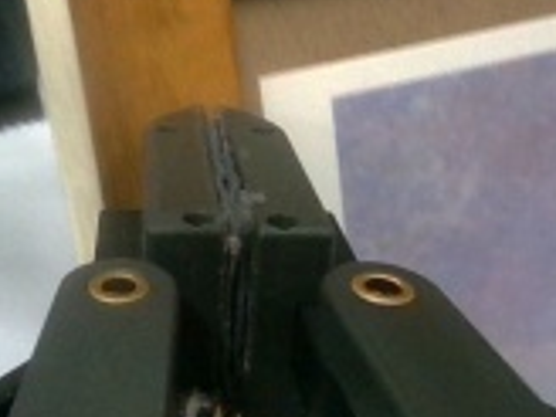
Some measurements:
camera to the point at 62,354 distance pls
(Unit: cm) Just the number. 6
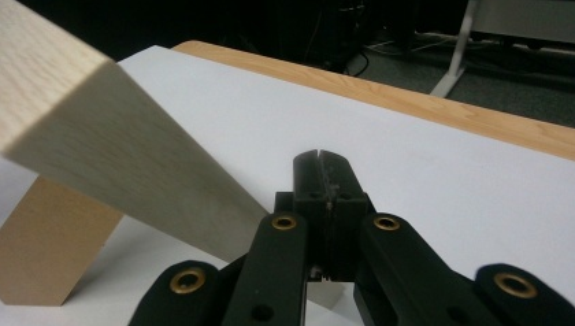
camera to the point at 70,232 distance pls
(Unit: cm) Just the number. 18
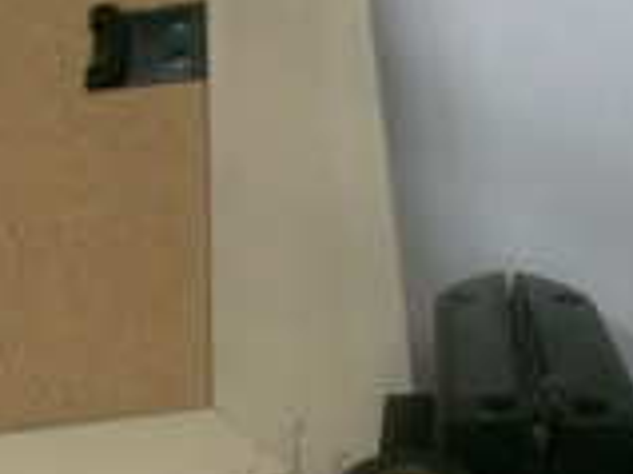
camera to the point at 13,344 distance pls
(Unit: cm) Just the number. 16
